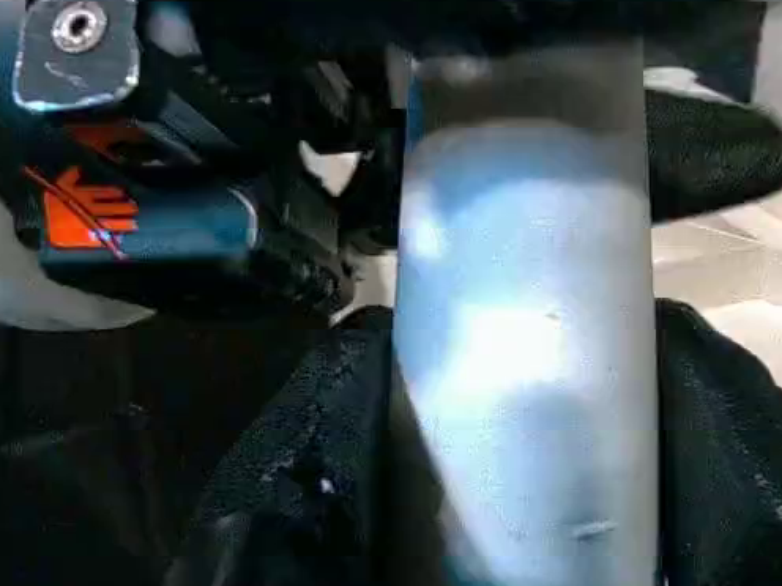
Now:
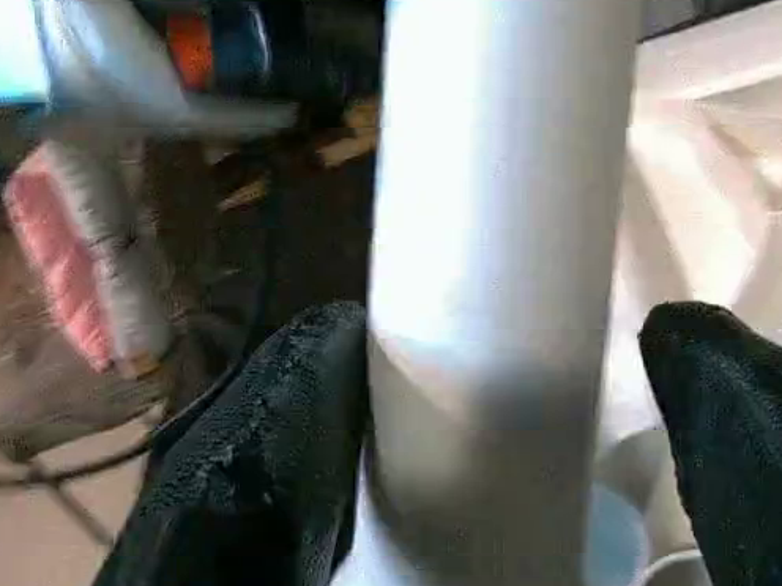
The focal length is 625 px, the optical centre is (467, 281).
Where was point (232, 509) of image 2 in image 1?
on the gripper
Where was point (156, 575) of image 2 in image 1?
on the gripper
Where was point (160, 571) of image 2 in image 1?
on the gripper
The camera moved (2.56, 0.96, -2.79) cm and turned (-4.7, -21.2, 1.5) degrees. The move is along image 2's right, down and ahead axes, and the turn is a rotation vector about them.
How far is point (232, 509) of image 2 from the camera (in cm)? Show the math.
Match in image 1: it moves with the camera, so can't triangulate
Depth ≈ 6.2 cm
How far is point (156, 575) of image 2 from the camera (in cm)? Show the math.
Match in image 1: it moves with the camera, so can't triangulate
Depth ≈ 5.5 cm
